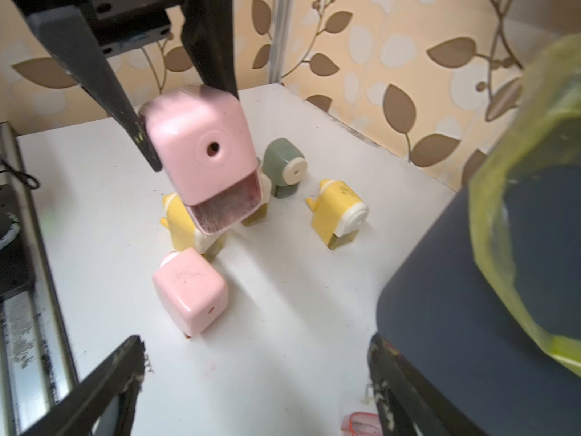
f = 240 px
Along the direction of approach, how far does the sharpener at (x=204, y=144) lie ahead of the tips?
Around 7.1 centimeters
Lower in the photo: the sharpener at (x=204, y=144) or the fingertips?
The fingertips
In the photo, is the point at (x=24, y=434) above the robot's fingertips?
No
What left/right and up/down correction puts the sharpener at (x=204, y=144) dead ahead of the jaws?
Left 3.0 centimeters, up 6.0 centimeters
